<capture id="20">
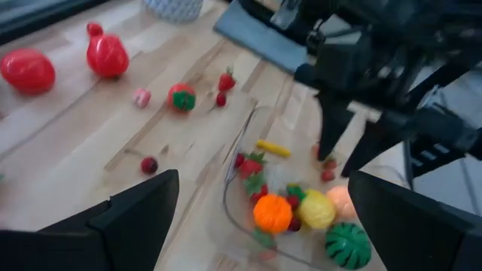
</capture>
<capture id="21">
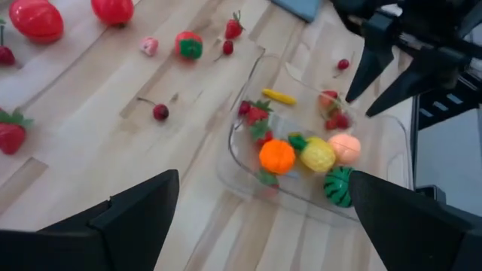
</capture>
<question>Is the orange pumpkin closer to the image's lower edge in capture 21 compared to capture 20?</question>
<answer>no</answer>
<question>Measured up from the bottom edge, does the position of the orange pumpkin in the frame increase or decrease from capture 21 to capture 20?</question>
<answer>decrease</answer>
